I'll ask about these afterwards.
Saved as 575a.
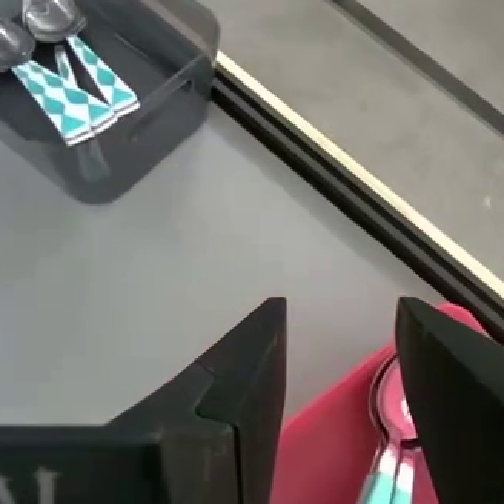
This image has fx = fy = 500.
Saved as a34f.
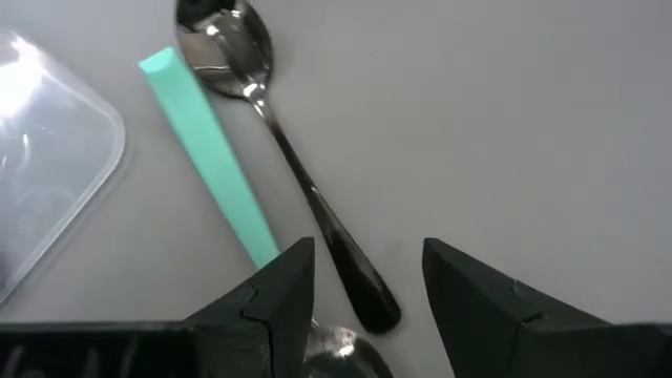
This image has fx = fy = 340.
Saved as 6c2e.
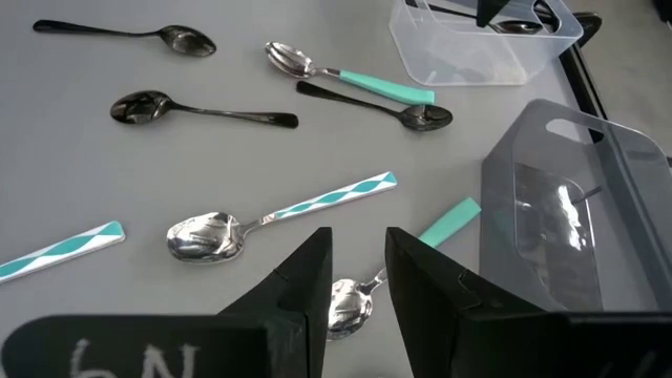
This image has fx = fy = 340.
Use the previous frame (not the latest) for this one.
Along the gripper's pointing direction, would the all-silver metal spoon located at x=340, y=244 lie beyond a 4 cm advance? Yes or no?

no

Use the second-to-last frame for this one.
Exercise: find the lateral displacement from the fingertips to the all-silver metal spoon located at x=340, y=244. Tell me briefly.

1.0 cm left, roughly.

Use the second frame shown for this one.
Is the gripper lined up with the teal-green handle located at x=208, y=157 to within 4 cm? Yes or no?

no

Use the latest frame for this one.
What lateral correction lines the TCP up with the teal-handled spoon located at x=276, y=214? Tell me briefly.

Probably 6.0 cm left.

